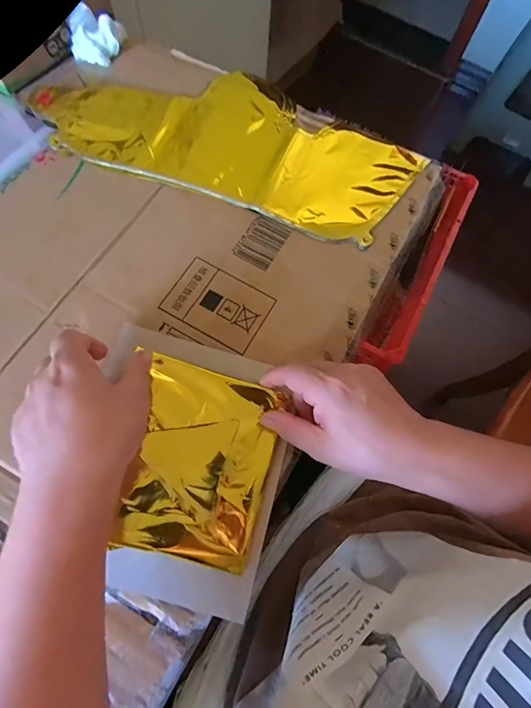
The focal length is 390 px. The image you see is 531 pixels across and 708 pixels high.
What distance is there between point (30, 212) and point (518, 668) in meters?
0.491

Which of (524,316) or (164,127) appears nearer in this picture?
(164,127)

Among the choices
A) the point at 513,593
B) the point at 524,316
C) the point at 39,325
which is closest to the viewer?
the point at 513,593

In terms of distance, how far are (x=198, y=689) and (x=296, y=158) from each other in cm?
56.0

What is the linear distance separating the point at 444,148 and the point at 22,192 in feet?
6.075

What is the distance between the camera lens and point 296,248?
0.386 meters

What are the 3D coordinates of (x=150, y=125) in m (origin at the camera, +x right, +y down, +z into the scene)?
(-0.126, -0.251, 0.426)

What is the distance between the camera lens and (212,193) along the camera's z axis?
1.309 ft

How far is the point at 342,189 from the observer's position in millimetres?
412

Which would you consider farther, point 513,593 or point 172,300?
point 172,300

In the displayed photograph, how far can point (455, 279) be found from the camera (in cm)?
149.5

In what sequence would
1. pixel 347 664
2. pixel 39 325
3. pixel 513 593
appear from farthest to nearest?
pixel 39 325 > pixel 347 664 > pixel 513 593

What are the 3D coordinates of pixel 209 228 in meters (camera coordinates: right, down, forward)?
(-0.056, -0.125, 0.387)

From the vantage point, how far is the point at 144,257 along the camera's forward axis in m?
0.369

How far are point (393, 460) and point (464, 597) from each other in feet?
0.270

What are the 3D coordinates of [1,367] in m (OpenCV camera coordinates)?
(-0.222, 0.011, 0.325)

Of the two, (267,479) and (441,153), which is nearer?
(267,479)

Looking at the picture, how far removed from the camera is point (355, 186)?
412mm

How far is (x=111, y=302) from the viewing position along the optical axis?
348 millimetres

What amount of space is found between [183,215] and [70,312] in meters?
0.143

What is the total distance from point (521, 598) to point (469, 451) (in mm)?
94

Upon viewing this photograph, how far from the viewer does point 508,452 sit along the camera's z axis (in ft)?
0.927

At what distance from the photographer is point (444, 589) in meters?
0.239
